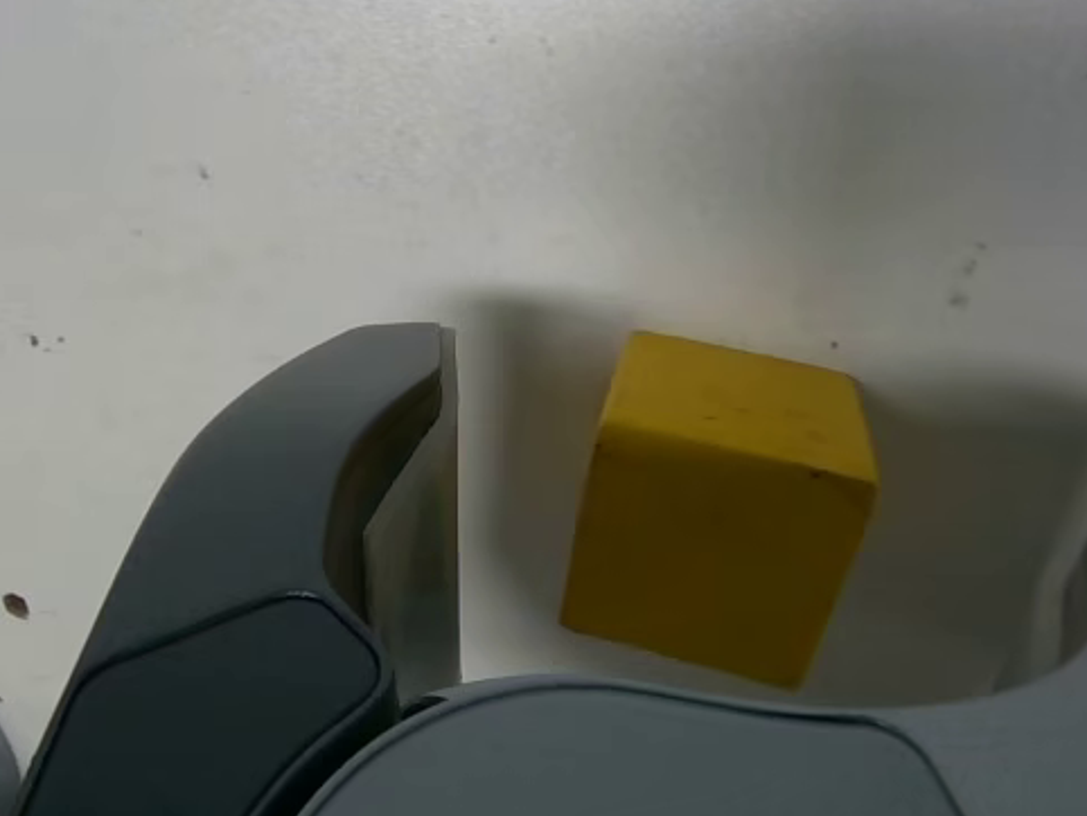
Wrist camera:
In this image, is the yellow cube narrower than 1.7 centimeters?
Nope.
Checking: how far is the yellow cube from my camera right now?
Approx. 12 centimeters.
